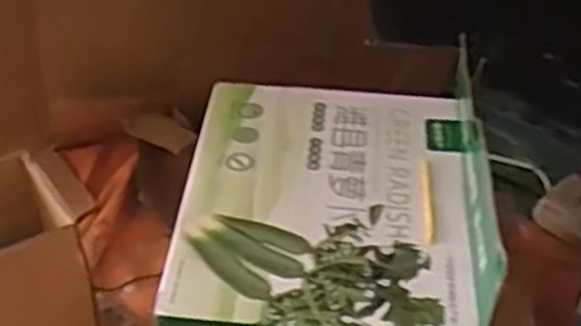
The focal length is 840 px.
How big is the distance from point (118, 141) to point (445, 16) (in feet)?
1.779

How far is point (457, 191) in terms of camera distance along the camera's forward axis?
83.1 centimetres

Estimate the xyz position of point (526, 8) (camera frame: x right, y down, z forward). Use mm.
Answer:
(350, -229, 1298)

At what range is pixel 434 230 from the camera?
792 mm

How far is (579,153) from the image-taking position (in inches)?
51.31

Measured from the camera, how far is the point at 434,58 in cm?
121.1

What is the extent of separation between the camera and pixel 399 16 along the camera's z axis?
1338mm

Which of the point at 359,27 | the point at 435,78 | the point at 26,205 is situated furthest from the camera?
the point at 359,27

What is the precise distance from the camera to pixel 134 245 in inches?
44.95

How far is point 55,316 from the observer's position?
0.848 m

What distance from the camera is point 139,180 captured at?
3.926ft

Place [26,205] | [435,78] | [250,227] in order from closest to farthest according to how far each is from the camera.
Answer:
[250,227] < [26,205] < [435,78]

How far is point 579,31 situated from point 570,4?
4.3 cm

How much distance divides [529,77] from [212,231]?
0.739 meters

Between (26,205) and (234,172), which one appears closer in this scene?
(234,172)

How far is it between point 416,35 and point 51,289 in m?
0.752

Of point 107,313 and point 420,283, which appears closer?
point 420,283

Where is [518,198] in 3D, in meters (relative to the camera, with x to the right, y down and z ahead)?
(0.319, 0.051, 1.206)

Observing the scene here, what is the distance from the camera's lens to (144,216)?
1164 millimetres

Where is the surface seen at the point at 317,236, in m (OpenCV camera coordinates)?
(0.025, 0.069, 0.782)

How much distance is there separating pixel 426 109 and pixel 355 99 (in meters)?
0.079

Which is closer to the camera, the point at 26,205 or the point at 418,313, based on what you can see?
the point at 418,313

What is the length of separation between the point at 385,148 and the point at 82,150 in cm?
64.1
